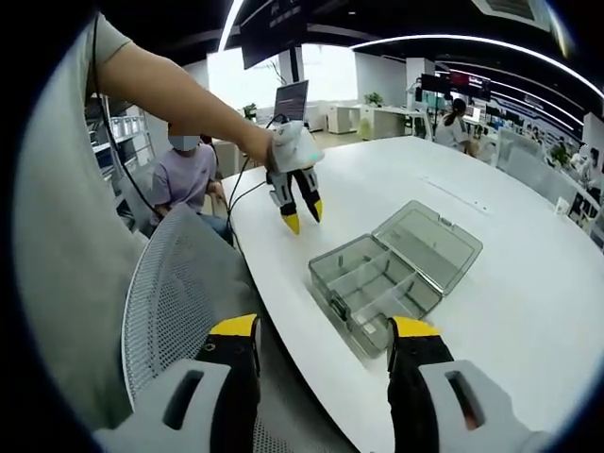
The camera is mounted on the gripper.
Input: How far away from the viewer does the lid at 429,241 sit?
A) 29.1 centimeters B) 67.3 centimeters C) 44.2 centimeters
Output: A
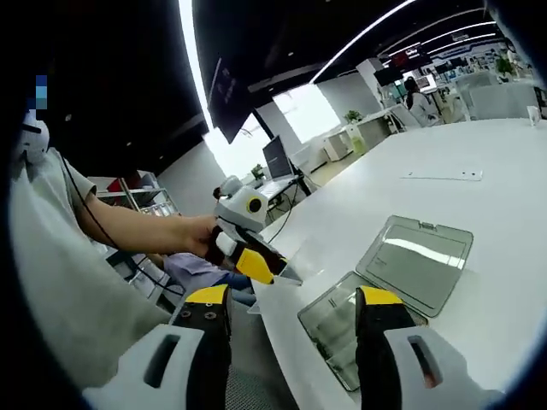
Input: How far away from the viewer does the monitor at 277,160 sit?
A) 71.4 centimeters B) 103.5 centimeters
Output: B
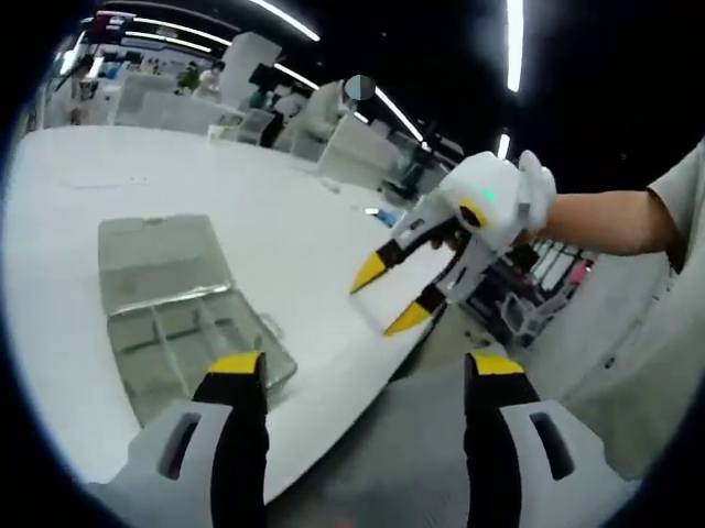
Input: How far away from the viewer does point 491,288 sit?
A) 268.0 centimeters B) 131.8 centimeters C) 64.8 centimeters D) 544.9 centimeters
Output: A
